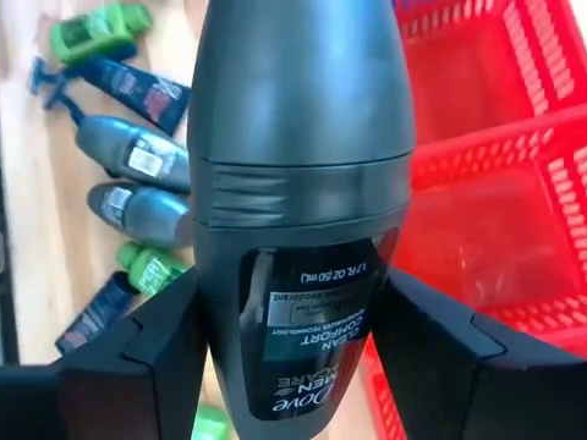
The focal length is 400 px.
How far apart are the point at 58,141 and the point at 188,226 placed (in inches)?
7.58

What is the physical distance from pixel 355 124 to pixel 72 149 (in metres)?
0.374

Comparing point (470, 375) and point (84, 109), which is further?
point (84, 109)

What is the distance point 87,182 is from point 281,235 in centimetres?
34.5

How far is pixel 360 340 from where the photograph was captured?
0.092 meters

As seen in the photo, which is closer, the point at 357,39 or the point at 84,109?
the point at 357,39

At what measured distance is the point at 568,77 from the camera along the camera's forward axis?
0.779ft

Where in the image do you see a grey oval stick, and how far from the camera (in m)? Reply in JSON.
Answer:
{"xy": [297, 135], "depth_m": 0.066}

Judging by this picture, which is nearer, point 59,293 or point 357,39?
point 357,39

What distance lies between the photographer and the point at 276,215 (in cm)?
6.9

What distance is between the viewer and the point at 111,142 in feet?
1.008

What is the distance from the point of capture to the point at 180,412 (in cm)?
7.4

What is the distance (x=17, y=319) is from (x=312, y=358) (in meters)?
0.387

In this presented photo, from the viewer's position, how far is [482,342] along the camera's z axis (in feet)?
0.218

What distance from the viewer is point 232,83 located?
0.068m

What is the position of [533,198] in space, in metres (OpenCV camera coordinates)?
(0.156, -0.014, 0.273)

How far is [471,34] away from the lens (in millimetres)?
295

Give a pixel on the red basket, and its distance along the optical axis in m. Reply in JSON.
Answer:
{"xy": [505, 232], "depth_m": 0.274}

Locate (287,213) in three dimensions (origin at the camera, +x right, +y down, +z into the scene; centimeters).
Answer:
(-0.1, -0.1, 6.9)
